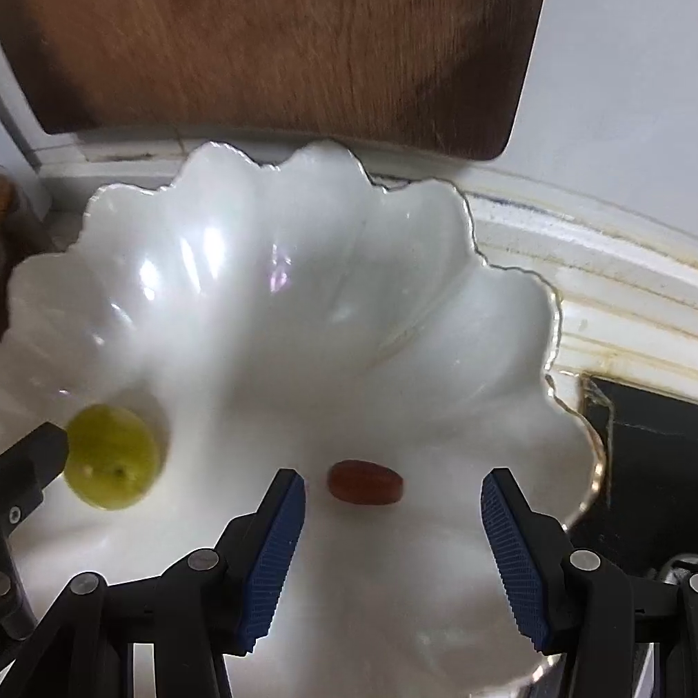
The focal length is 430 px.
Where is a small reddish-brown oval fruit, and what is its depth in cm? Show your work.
Position in the image: (358, 481)
Endpoints: (327, 478), (403, 487)
Span in the image = √((403 − 327)² + (487 − 478)²) = 77 px
True span ≈ 3.2 cm
Depth = focal length × true span ÷ span in the image = 430 × 3.2 ÷ 77 = 17.9 cm
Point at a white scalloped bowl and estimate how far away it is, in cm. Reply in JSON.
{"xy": [304, 316], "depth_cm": 21.2}
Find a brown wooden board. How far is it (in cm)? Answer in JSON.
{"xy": [373, 14], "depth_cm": 9.9}
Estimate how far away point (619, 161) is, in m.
0.156
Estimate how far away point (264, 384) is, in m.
0.201
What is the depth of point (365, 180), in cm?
18.3
